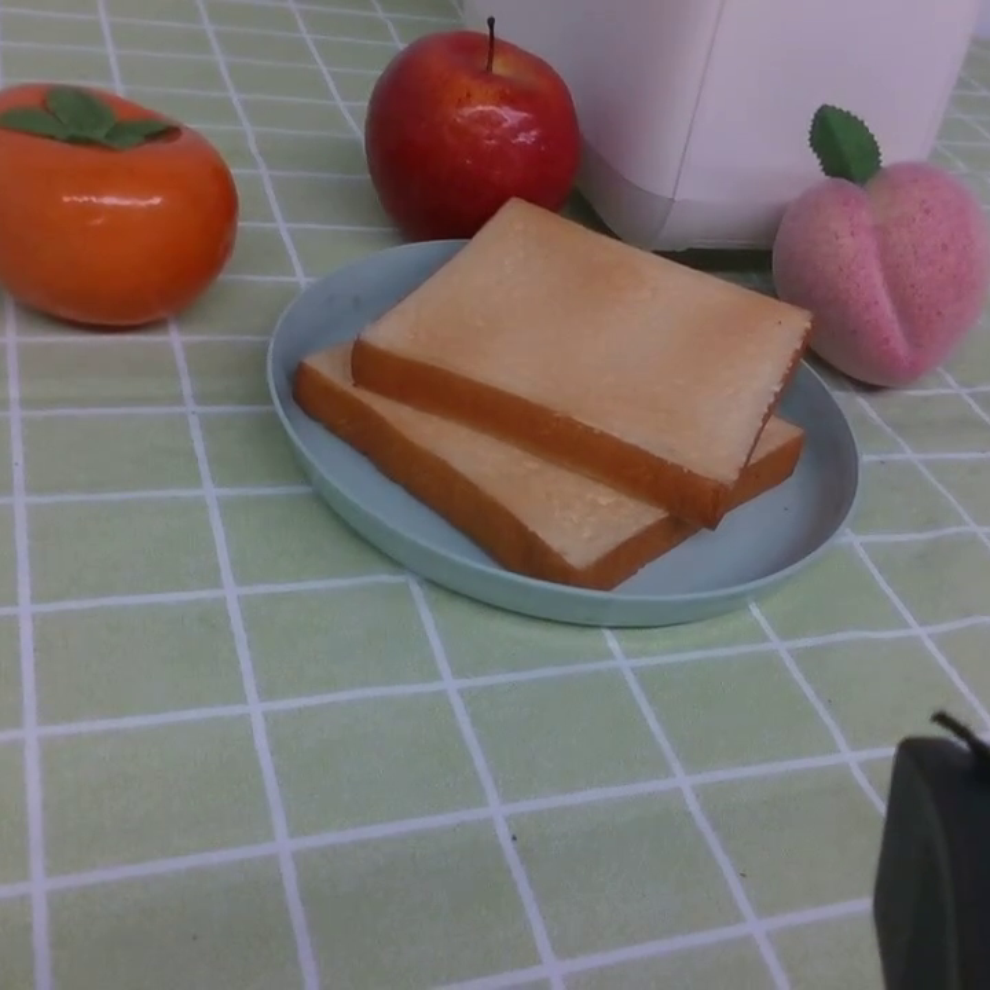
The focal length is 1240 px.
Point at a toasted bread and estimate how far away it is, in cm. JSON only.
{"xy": [587, 343], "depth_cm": 37.0}
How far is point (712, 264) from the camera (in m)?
0.512
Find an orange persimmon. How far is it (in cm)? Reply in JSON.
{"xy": [92, 198], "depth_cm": 34.9}
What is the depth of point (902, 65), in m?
0.456
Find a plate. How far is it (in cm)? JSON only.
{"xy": [820, 517], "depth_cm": 37.4}
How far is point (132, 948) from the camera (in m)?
0.235
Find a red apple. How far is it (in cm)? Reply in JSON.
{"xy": [469, 131], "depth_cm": 42.8}
